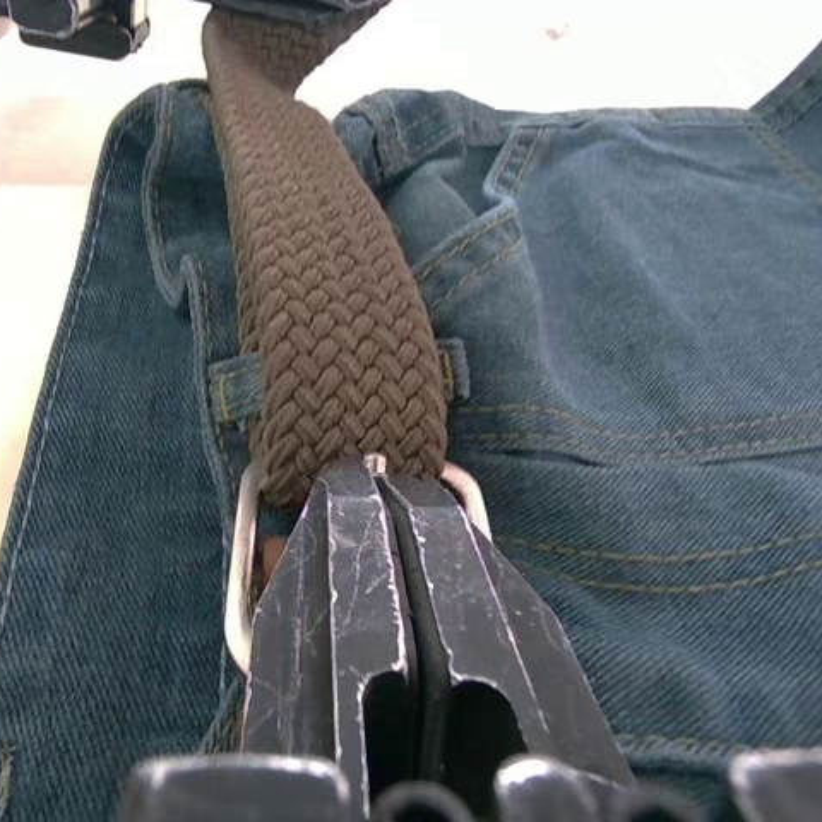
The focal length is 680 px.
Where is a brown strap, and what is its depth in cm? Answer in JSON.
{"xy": [333, 309], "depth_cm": 10.7}
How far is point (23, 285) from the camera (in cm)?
15.7
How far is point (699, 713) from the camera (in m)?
0.099
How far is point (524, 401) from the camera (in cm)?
13.4
